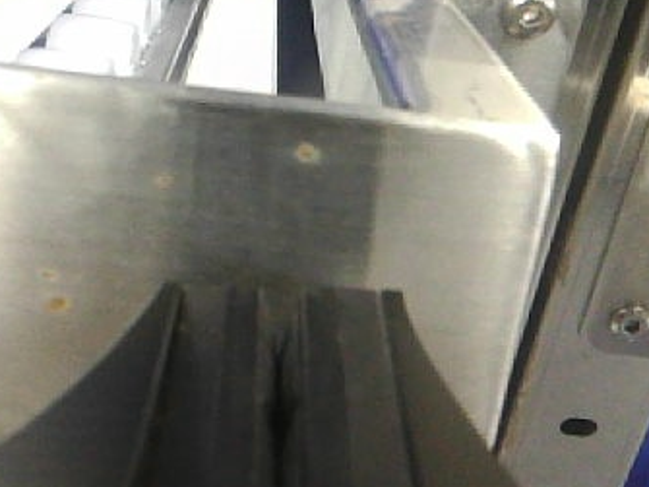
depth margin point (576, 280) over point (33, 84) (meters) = 0.199
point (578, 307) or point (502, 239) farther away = point (578, 307)
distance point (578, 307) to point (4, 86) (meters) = 0.239
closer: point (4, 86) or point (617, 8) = point (4, 86)
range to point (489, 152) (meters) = 0.120
